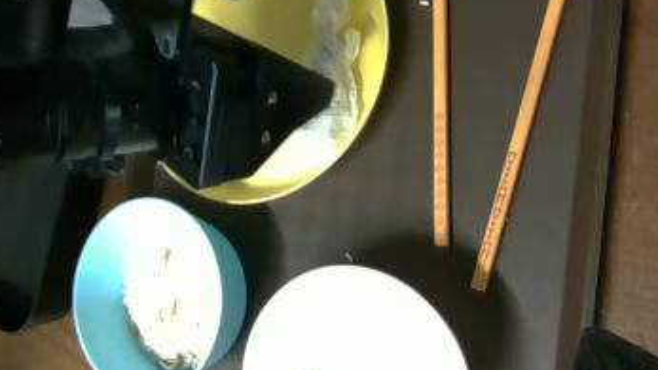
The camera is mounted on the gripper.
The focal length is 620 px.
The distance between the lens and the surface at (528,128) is 32.5 cm.
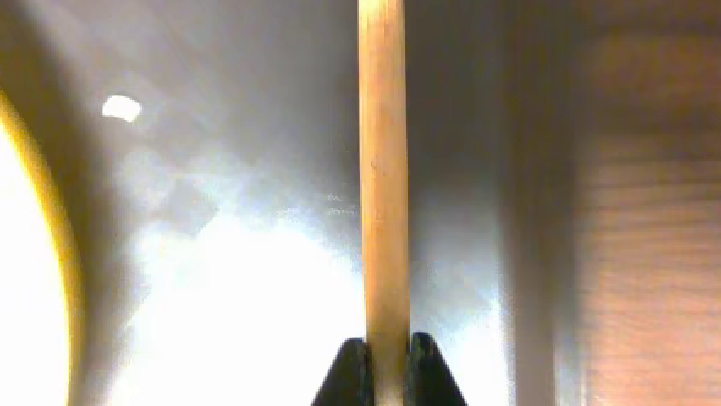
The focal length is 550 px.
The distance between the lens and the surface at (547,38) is 11.9 cm.
